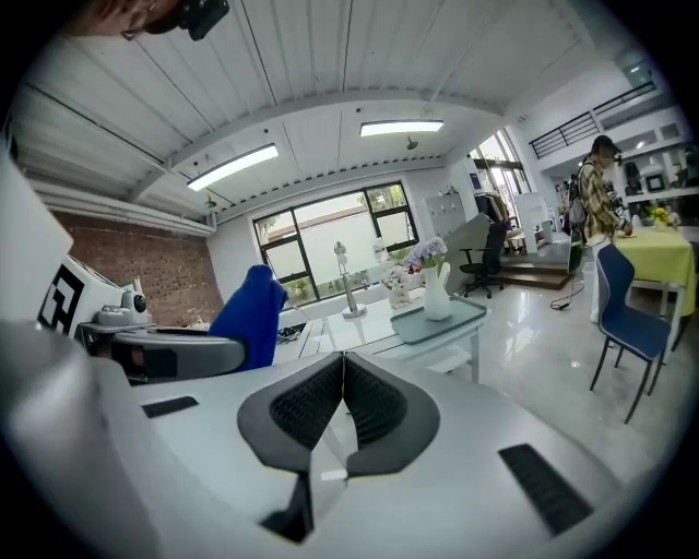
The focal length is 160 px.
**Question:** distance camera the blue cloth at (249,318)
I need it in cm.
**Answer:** 12.2

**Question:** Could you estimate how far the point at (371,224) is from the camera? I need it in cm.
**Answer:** 363.8

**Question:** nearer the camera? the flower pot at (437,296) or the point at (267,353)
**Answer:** point at (267,353)

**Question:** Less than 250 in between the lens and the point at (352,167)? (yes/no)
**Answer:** Yes

